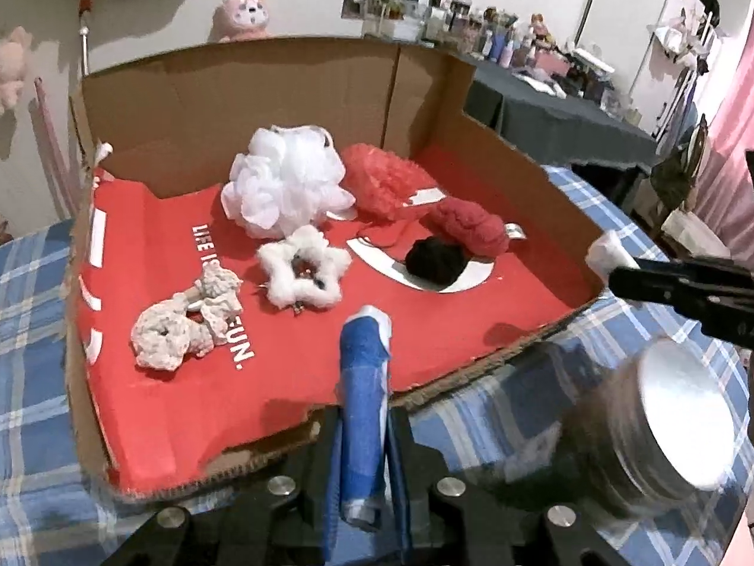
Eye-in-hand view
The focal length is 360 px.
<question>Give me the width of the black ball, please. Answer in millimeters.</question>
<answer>I'd estimate 40 mm.</answer>
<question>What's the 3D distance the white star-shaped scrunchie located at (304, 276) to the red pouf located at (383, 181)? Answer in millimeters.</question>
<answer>Best guess: 106 mm.</answer>
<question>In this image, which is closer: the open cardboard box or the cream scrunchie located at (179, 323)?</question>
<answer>The cream scrunchie, it seems.</answer>
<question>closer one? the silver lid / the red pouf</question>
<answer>The silver lid is in front.</answer>
